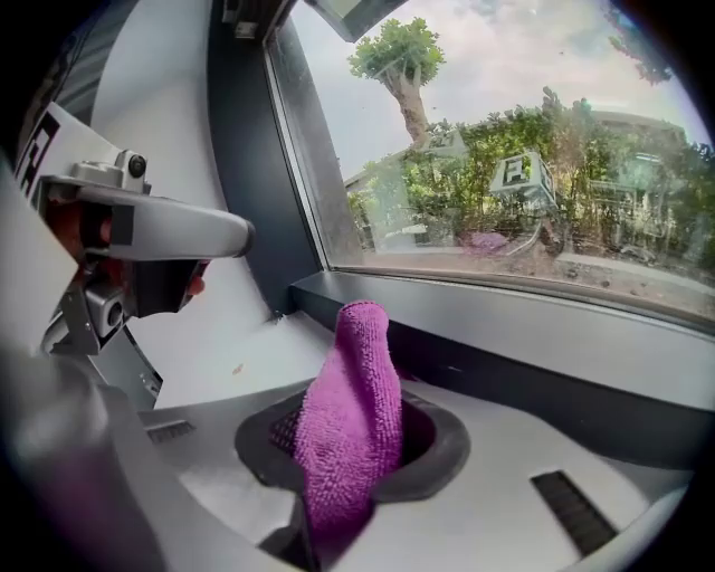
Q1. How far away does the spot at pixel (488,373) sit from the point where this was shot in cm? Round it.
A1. roughly 7 centimeters

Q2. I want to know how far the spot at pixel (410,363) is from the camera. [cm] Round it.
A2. roughly 12 centimeters

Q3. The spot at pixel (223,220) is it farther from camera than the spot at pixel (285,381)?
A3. no

